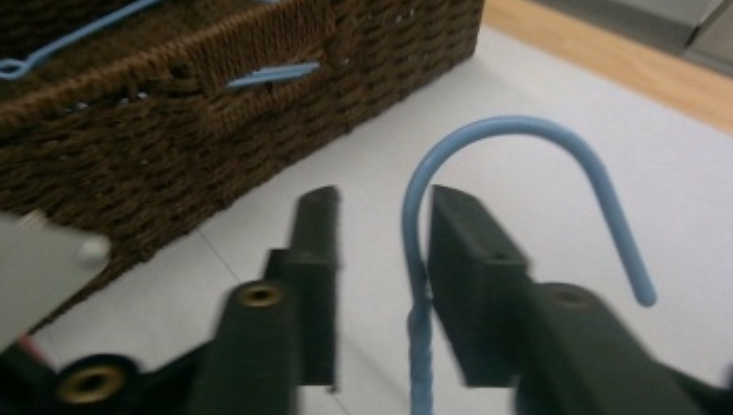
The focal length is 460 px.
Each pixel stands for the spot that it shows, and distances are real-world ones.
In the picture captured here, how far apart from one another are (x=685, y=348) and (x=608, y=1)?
172.2cm

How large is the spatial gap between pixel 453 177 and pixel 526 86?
11.0 centimetres

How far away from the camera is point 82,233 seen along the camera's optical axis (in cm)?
21.7

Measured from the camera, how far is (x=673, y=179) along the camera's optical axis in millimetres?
285

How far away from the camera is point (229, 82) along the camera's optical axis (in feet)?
0.716

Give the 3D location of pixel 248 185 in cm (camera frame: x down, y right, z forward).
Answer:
(-1.4, -7.3, 27.7)

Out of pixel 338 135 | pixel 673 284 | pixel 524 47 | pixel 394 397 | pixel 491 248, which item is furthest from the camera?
pixel 524 47

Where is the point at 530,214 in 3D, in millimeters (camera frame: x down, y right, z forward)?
(4, 95, 271)

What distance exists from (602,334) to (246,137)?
22.7 centimetres

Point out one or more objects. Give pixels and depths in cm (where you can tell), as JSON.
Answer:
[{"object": "hook", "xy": [518, 126]}, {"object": "basket wall", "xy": [214, 118], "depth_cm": 22.6}]

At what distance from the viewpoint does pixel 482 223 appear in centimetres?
8.7

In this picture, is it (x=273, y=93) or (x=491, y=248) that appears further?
(x=273, y=93)

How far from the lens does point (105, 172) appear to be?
0.206 meters

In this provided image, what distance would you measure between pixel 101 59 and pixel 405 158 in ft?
0.926

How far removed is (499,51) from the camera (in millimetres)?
373

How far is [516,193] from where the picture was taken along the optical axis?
0.920 ft

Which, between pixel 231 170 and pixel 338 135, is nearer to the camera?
pixel 231 170

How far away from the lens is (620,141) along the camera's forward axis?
0.307 metres
